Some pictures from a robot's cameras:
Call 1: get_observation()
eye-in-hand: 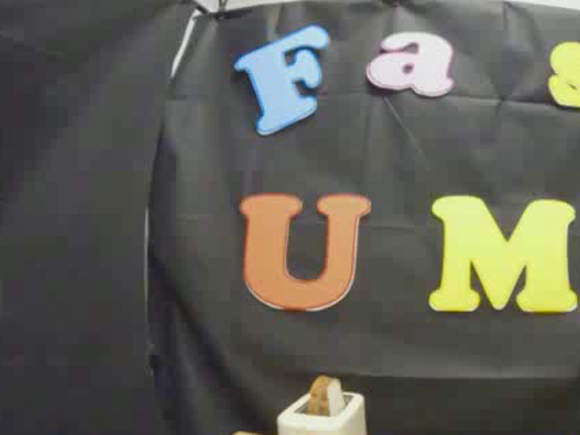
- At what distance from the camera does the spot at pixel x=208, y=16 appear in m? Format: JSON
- {"result_m": 1.311}
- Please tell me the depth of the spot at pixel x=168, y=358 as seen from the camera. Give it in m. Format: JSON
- {"result_m": 1.080}
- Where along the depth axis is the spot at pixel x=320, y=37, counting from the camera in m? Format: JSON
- {"result_m": 1.173}
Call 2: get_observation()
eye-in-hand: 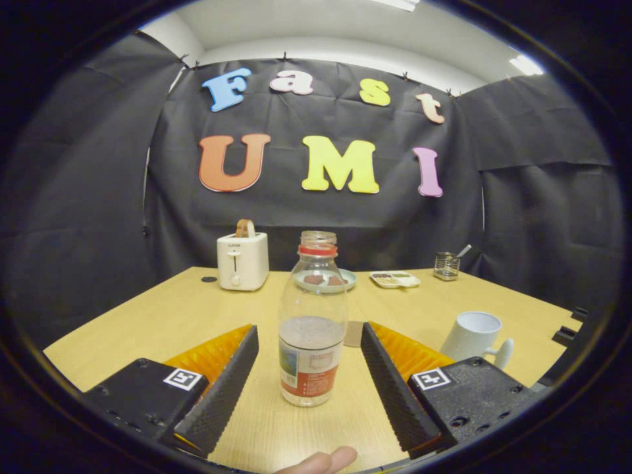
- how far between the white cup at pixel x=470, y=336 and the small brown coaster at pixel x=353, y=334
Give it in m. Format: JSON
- {"result_m": 0.204}
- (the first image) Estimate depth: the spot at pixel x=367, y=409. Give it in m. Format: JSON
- {"result_m": 0.881}
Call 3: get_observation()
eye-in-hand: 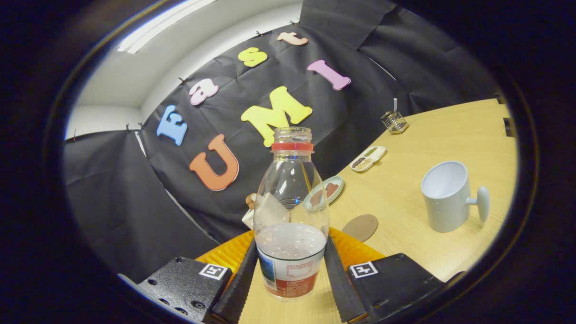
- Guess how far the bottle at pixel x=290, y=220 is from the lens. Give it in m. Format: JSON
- {"result_m": 0.092}
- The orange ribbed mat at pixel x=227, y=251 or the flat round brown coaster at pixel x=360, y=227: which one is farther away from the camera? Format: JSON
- {"result": "flat round brown coaster"}
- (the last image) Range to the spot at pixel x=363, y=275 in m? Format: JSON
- {"result_m": 0.051}
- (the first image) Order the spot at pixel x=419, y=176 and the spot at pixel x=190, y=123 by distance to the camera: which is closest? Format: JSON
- {"result": "spot at pixel x=419, y=176"}
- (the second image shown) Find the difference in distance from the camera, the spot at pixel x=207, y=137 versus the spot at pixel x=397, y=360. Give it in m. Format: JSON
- {"result_m": 0.676}
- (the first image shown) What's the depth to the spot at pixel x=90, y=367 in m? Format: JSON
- {"result_m": 0.931}
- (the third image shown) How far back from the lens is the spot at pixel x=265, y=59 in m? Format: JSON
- {"result_m": 0.833}
